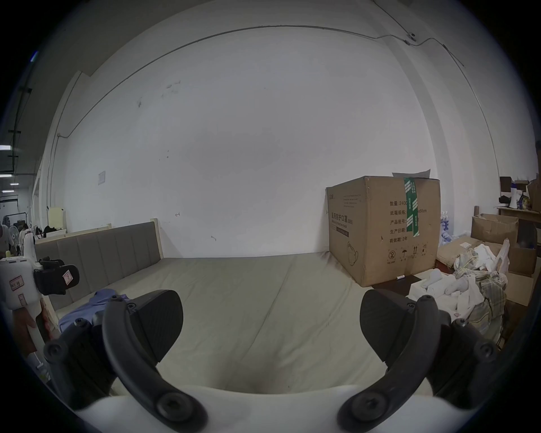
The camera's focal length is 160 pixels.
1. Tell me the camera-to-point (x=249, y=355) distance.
Approximately 12.9 inches
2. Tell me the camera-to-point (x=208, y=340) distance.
Approximately 15.0 inches
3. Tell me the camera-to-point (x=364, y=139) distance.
Approximately 44.0 inches
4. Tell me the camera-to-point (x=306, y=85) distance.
Approximately 43.5 inches
